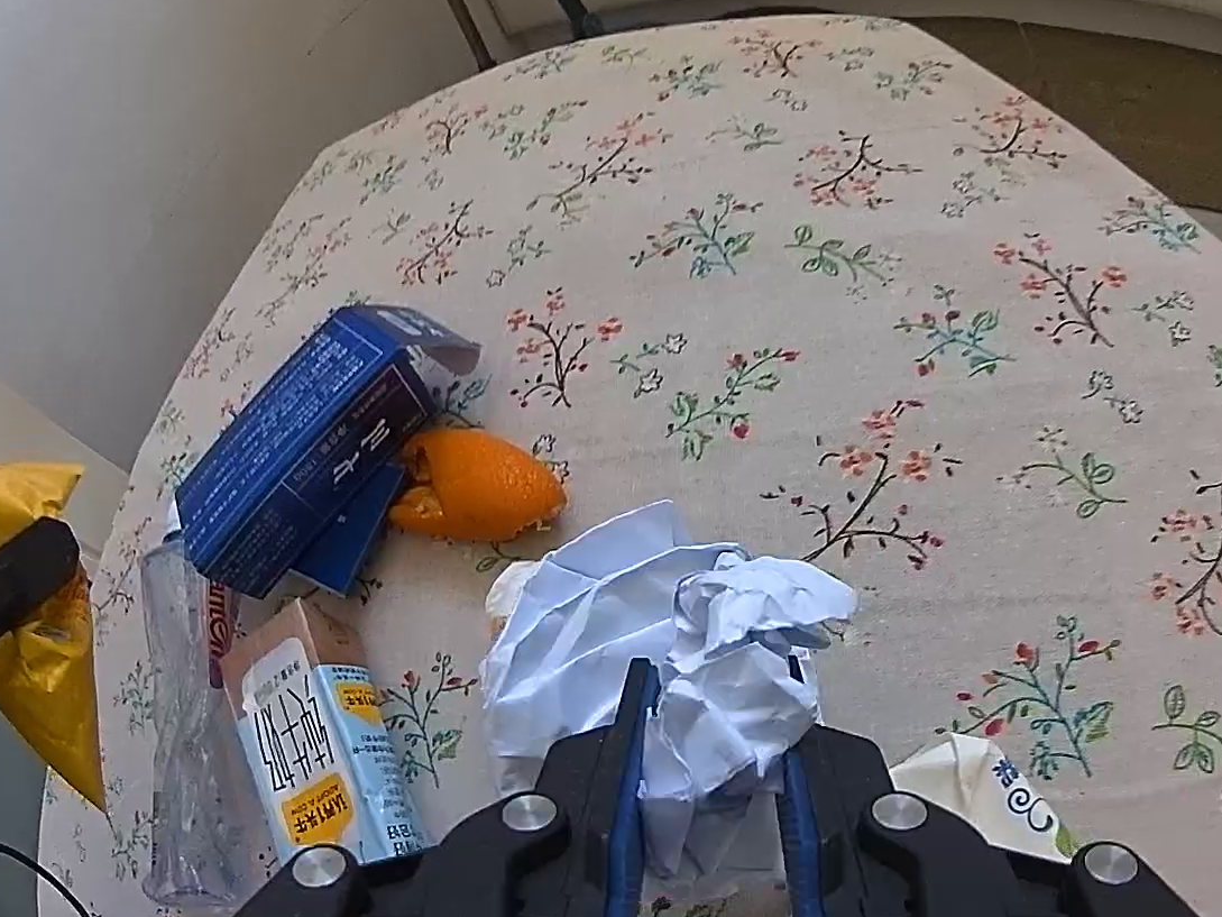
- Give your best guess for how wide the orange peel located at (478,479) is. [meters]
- 0.038 meters.
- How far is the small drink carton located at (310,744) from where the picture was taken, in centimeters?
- 18.5 centimeters.
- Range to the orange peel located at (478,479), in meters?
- 0.227 meters.
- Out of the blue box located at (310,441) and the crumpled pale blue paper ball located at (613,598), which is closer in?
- The crumpled pale blue paper ball.
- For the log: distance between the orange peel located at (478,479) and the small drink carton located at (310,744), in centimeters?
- 10.7 centimeters.
